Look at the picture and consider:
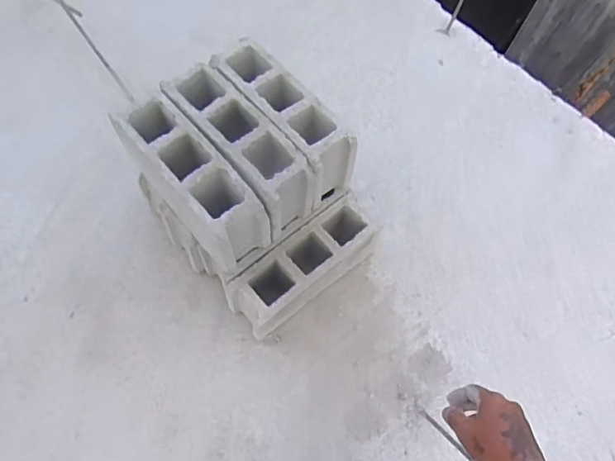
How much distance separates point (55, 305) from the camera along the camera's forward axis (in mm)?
1176

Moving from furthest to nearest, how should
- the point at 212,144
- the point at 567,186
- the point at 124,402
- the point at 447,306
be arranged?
the point at 567,186 → the point at 447,306 → the point at 124,402 → the point at 212,144

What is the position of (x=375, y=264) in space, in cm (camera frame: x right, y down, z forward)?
(18.2, 9.2, 127.4)

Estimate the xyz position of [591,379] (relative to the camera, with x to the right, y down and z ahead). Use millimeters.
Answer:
(719, 378, 1206)

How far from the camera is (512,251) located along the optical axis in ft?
4.35

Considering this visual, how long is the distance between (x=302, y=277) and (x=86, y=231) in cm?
62.0

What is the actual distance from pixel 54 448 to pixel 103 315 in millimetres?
306

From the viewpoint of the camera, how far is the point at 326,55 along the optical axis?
5.021 ft

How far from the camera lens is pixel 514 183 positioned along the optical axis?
4.670ft

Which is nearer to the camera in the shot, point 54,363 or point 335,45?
point 54,363

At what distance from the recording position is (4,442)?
105.0 cm

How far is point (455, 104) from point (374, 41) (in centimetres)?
34.6

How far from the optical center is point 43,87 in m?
1.44

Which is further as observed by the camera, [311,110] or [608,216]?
[608,216]

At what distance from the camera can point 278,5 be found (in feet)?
5.16

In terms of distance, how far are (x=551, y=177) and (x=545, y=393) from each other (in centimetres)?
63.8

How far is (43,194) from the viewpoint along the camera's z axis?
1.31 metres

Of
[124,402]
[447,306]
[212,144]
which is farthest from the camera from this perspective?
[447,306]

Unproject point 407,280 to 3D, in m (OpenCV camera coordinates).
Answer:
(0.268, 0.133, 1.270)

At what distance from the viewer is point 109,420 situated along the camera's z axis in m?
1.09

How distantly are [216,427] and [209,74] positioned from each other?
79.2 centimetres

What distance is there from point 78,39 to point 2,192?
520 millimetres

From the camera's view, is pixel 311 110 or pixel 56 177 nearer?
pixel 311 110
